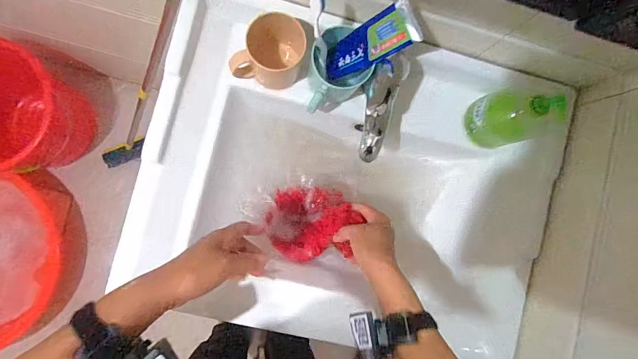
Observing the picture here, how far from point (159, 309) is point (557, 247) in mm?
551

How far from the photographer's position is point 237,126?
1.976ft

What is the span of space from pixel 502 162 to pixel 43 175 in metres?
1.281

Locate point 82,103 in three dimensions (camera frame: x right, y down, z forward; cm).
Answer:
(-76.3, -24.5, 117.8)

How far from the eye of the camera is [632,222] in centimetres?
45.2

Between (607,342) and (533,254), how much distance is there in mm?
162

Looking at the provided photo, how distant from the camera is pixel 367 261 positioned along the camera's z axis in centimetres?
50.1

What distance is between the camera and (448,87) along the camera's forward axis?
593 millimetres

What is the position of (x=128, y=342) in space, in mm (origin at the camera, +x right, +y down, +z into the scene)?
(-180, 154, 346)

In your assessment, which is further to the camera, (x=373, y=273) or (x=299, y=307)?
(x=299, y=307)

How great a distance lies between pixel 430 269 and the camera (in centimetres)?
64.9

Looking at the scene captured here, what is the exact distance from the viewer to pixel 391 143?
651mm

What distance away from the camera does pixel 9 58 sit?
1071 mm

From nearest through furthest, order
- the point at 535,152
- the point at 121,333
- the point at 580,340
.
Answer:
the point at 121,333 < the point at 580,340 < the point at 535,152

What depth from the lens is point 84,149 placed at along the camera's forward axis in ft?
3.906

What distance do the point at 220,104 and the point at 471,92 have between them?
0.401 m

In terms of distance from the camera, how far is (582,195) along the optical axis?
0.530 meters

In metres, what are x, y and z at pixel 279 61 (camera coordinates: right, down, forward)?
(-0.061, -0.184, 0.570)

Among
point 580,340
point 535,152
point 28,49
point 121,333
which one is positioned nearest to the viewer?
point 121,333

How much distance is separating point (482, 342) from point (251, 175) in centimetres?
47.2

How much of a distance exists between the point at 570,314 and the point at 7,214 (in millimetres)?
1567

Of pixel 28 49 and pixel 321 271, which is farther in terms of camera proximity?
pixel 28 49

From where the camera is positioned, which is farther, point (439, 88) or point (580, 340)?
point (439, 88)
